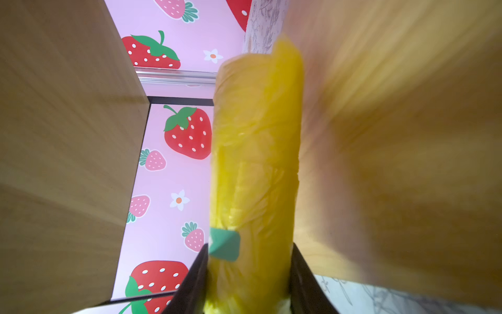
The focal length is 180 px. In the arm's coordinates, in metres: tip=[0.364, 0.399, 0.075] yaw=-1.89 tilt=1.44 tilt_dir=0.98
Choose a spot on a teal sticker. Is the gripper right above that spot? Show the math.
Teal sticker: at (225, 239)
Where the gripper would land: (248, 254)
Error right in the image ≈ 0.017 m (measured parallel to the ground, though from here the point appears left of the landing spot)
Error up in the image ≈ 0.022 m
Image right, in the arm's axes = (cos(yaw), sin(yaw)) = (cos(-1.89), sin(-1.89)) = (-0.314, -0.949)
Image up, in the arm's axes = (-sin(yaw), cos(yaw)) = (0.949, -0.314)
Move = error right × image right + error up × image up = 0.017 × (-0.314, -0.949) + 0.022 × (0.949, -0.314) = (0.016, -0.023) m
New position = tip + move = (0.364, 0.399) + (0.016, -0.023) = (0.380, 0.376) m
Distance to move = √(0.016² + (-0.023)²) = 0.028 m
Lined up (within 0.02 m)? 0.028 ≥ 0.02, so no
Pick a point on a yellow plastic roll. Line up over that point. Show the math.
Yellow plastic roll: at (258, 92)
Where the gripper would land: (248, 254)
Error right in the image ≈ 0.005 m
Error up in the image ≈ 0.077 m
Image right, in the arm's axes = (cos(yaw), sin(yaw)) = (cos(-1.89), sin(-1.89)) = (-0.314, -0.949)
Image up, in the arm's axes = (-sin(yaw), cos(yaw)) = (0.949, -0.314)
Move = error right × image right + error up × image up = 0.005 × (-0.314, -0.949) + 0.077 × (0.949, -0.314) = (0.072, -0.029) m
New position = tip + move = (0.364, 0.399) + (0.072, -0.029) = (0.436, 0.370) m
Distance to move = √(0.072² + (-0.029)²) = 0.078 m
Lined up before the move (within 0.02 m)? 0.078 ≥ 0.02, so no
